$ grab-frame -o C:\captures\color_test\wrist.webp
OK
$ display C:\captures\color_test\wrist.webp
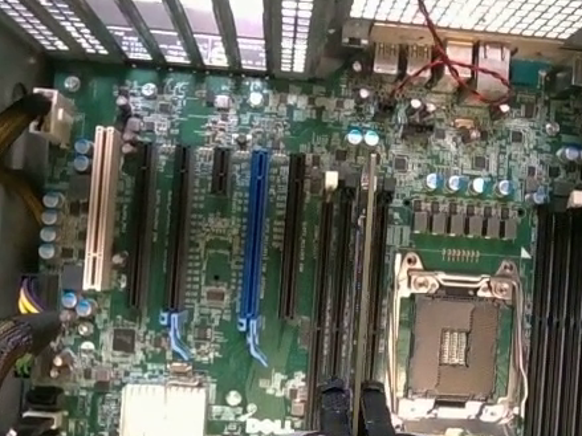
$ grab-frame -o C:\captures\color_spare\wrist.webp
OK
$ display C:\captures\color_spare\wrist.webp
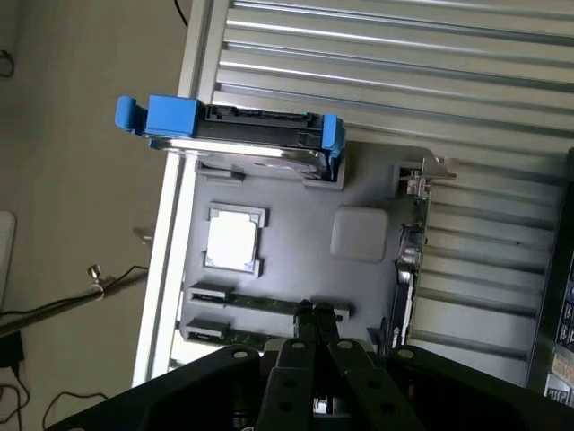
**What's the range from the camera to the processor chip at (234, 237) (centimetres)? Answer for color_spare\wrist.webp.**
31.9

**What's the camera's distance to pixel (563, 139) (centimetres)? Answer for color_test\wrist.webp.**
29.9

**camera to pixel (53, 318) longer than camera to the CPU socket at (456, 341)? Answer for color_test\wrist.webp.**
no

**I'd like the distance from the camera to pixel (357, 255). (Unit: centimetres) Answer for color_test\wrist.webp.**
28.6

